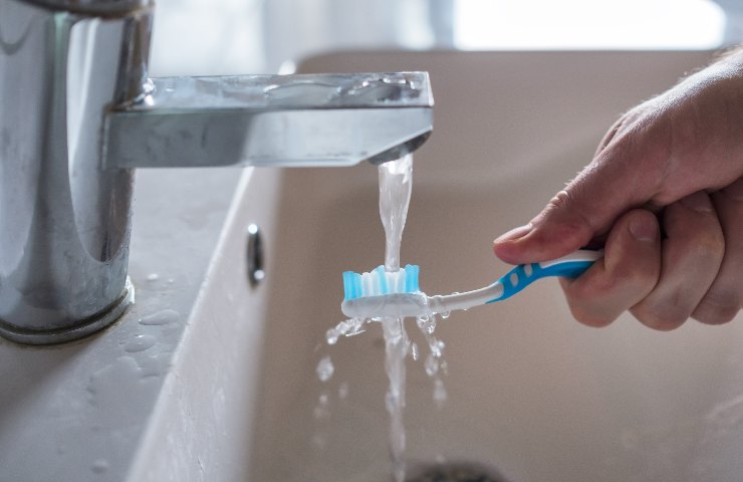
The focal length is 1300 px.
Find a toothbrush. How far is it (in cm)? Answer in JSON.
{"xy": [417, 303], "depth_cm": 48.9}
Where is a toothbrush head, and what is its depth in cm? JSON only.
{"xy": [384, 293], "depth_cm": 49.2}
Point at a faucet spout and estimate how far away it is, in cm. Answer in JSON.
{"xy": [272, 121], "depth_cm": 41.5}
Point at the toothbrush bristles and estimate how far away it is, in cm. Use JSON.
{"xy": [381, 282], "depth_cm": 49.1}
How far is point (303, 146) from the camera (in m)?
0.419
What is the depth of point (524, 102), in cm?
70.6
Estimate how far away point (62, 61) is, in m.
0.410
